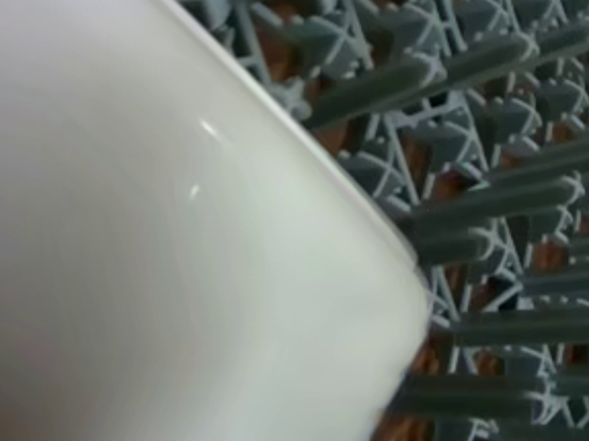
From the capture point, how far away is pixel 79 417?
0.073 m

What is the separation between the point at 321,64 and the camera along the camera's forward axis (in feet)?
0.838

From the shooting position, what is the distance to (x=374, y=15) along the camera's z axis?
0.909 feet

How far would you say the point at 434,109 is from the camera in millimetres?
291

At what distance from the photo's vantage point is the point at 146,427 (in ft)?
0.247

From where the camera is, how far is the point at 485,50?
224 mm

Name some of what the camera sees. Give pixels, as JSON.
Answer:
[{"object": "white bowl", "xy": [48, 230]}]

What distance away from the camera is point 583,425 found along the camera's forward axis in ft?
1.077
